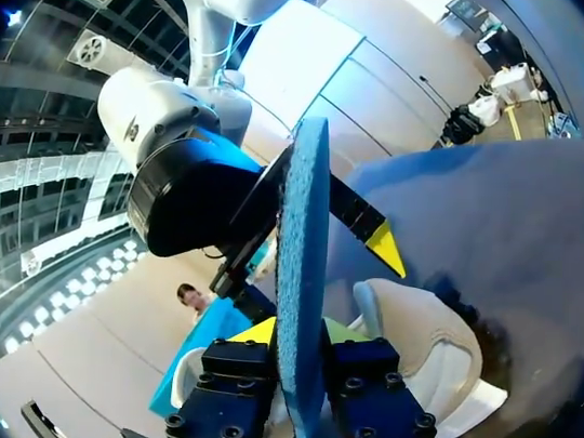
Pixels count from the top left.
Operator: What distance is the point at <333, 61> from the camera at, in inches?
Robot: 49.5 in
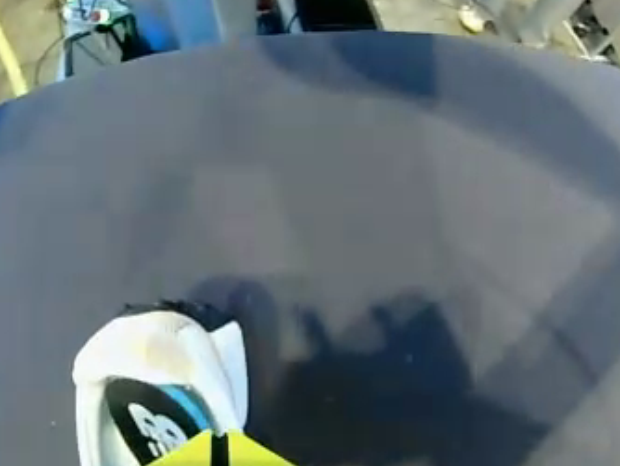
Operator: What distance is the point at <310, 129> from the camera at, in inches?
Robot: 11.9 in
